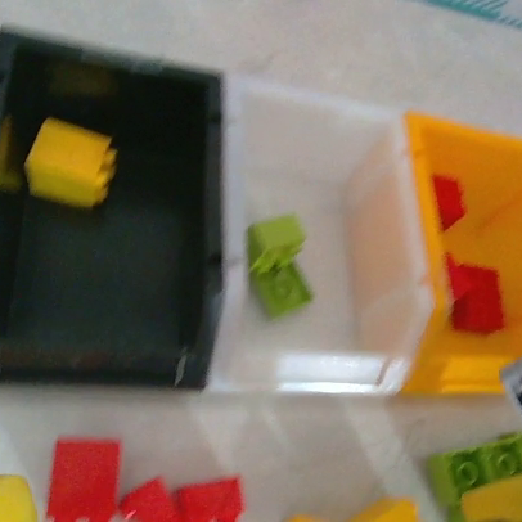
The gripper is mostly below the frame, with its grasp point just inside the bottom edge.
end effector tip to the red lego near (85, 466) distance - 187 millimeters
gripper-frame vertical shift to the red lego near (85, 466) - down: 105 millimeters
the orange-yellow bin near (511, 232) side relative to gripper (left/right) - right
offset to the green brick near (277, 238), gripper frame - left: 3 millimeters; down: 23 millimeters; forward: 226 millimeters
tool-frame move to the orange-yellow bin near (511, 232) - right: 176 millimeters; down: 43 millimeters; forward: 304 millimeters
